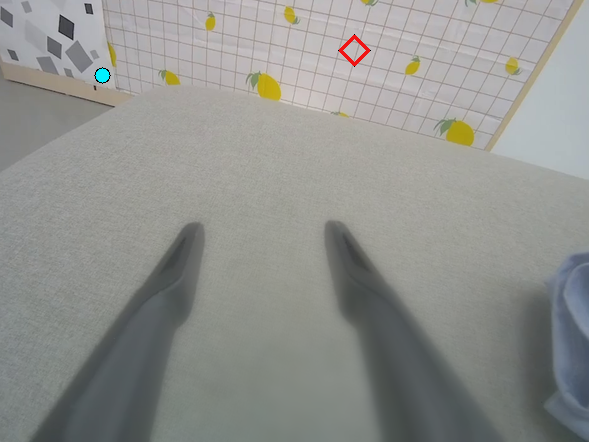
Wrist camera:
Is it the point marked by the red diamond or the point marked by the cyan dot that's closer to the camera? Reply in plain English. Going with the point marked by the red diamond.
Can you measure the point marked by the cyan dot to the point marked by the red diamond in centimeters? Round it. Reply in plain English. About 88 cm.
